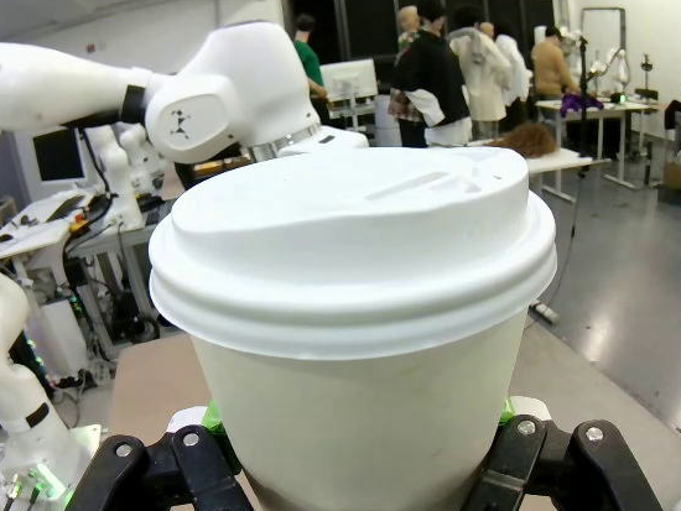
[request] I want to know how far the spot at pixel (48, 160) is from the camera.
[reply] 255.1 cm
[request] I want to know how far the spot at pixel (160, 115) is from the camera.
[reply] 39.4 cm
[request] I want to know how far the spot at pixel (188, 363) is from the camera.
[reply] 81.5 cm
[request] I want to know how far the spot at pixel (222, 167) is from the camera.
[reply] 216.6 cm
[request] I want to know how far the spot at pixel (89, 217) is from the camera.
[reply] 214.9 cm
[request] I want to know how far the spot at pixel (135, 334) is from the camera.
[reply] 224.9 cm
